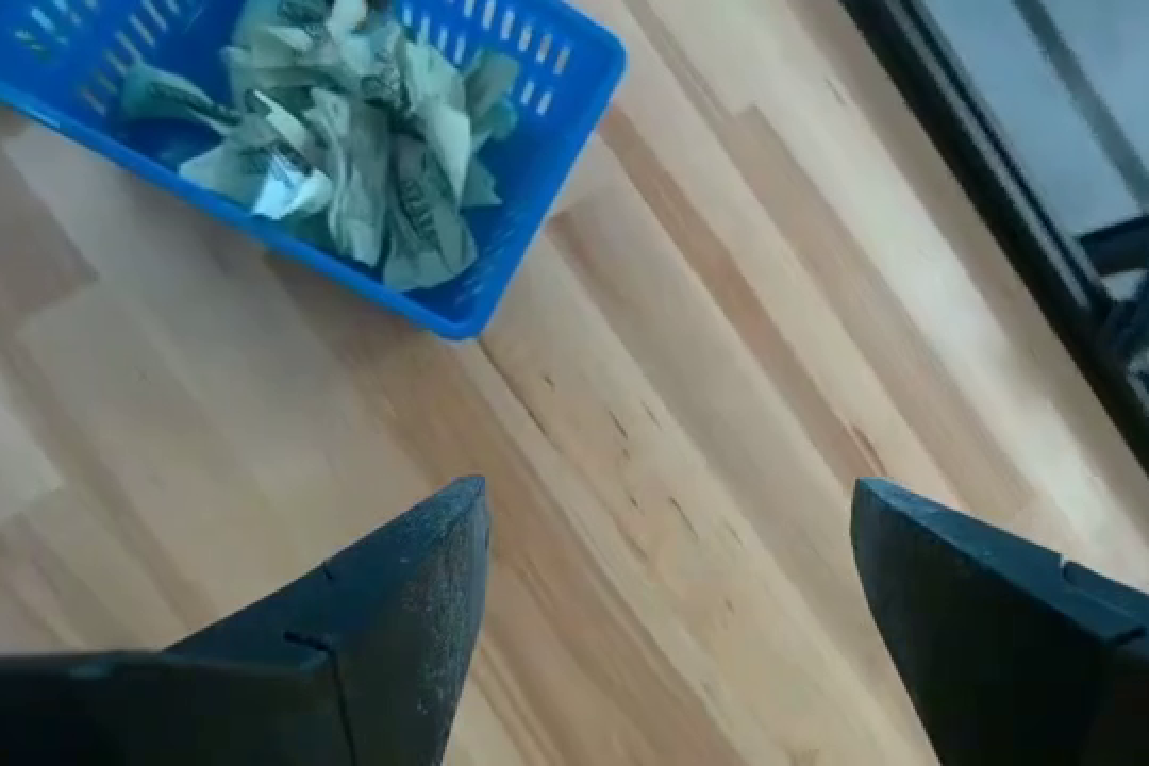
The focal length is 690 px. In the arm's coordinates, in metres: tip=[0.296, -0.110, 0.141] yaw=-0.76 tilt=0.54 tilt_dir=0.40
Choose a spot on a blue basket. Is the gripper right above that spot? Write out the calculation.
Blue basket: at (39, 52)
Where the gripper would land: (549, 487)
Gap right in the picture ≈ -0.154 m
Gap up in the picture ≈ 0.123 m
Picture right, in the arm's axes = (cos(yaw), sin(yaw)) = (cos(-0.76), sin(-0.76)) = (0.725, -0.689)
Picture up, in the arm's axes = (-sin(yaw), cos(yaw)) = (0.689, 0.725)
Move = gap right * picture right + gap up * picture up = -0.154 * (0.725, -0.689) + 0.123 * (0.689, 0.725) = (-0.027, 0.195) m
New position = tip + move = (0.296, -0.110) + (-0.027, 0.195) = (0.269, 0.085) m
Distance to move = sqrt((-0.027)^2 + 0.195^2) = 0.197 m
Lined up (within 0.02 m)? 0.197 >= 0.02, so no
